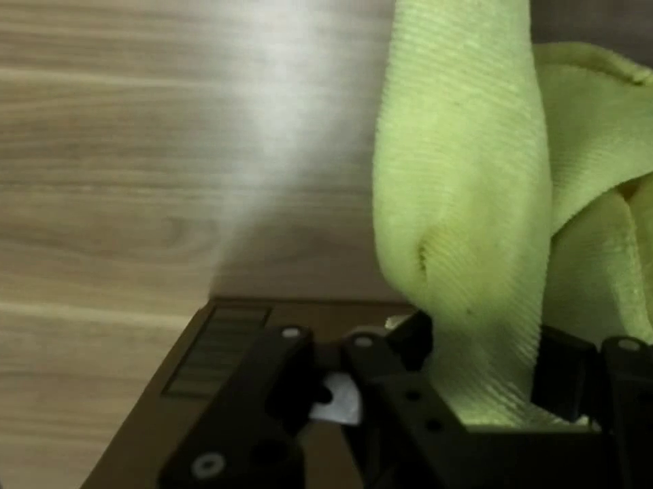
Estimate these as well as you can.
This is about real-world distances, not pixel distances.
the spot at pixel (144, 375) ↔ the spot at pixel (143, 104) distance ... 212 millimetres
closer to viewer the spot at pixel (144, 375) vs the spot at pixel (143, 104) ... the spot at pixel (143, 104)
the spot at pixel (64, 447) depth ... 453 millimetres
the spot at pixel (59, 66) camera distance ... 270 millimetres
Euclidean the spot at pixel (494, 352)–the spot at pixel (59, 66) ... 259 millimetres
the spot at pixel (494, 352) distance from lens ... 133 millimetres
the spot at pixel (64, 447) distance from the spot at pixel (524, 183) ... 470 millimetres
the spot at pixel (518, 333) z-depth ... 132 millimetres
